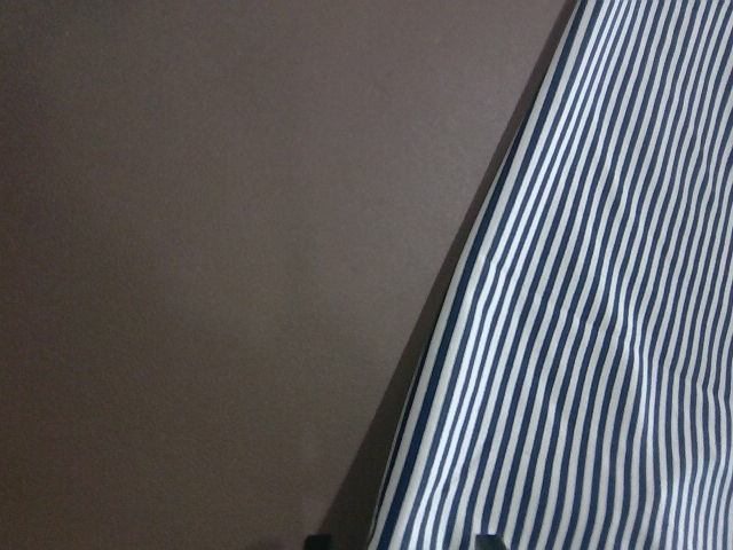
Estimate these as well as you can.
Give the 3D distance separating the spot at column 662, row 127 and the spot at column 2, row 107. Report lengths in cm. No need to be exact.
25cm
Give the 3D distance separating the spot at column 325, row 108 and the spot at column 559, row 320. Report lengths in cm. No need to be exact.
12cm
Give the 3D distance separating the spot at column 507, row 495 and the spot at column 426, row 354. Report lengths in cm. No need to be exact.
6cm
What's the z-distance of the spot at column 426, row 354 from the camera (cm)? No need to be exact.
18cm
Can you tell me which is farther away, the spot at column 2, row 107 or the spot at column 559, row 320?
The spot at column 559, row 320
What's the range from the camera to the spot at column 507, row 495 (cm)? No need to be exact.
18cm
